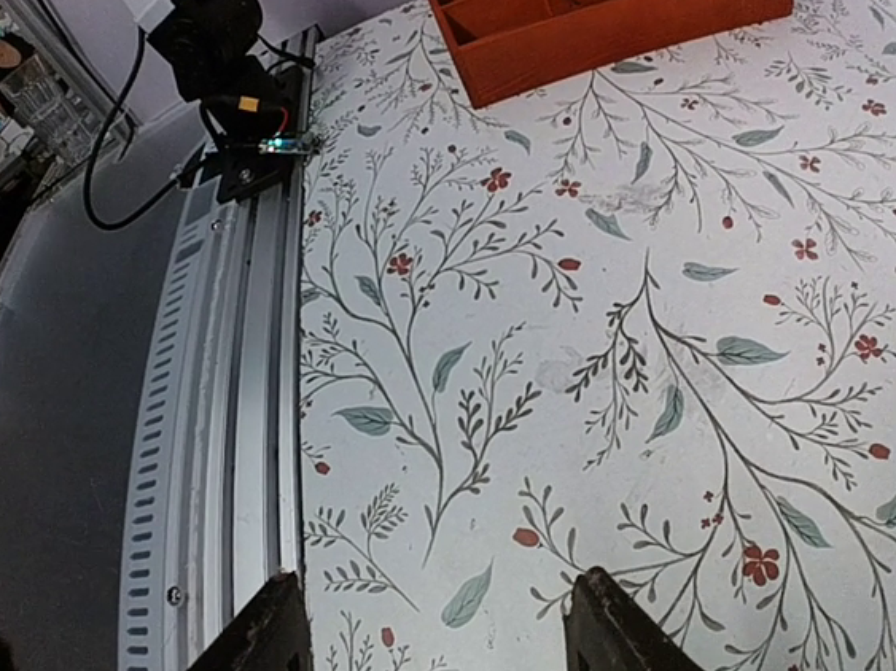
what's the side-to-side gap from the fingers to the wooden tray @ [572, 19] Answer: 93 millimetres right.
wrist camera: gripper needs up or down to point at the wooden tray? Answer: Up.
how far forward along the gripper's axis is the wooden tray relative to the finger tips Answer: 303 millimetres.
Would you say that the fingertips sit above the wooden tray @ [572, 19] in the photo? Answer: No.
